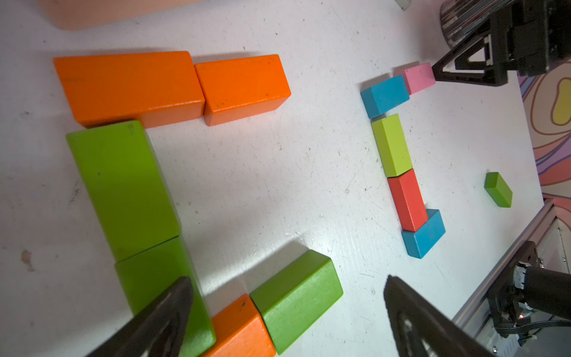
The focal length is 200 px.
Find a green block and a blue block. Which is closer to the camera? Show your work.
Green block: pixel (294, 298), depth ≈ 13.1 cm
Blue block: pixel (387, 94), depth ≈ 21.1 cm
Depths: 13.1 < 21.1
Closer: green block
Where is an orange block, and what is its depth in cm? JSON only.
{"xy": [145, 87], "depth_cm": 10.3}
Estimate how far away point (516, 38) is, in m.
0.19
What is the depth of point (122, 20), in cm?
12.3
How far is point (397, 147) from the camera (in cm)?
21.3
